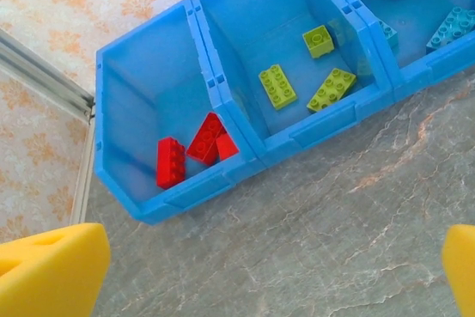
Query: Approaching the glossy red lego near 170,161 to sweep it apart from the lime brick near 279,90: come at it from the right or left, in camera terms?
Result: right
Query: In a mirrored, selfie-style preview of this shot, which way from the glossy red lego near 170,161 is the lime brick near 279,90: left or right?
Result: left
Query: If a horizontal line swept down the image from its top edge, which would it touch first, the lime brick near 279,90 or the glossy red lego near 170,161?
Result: the lime brick
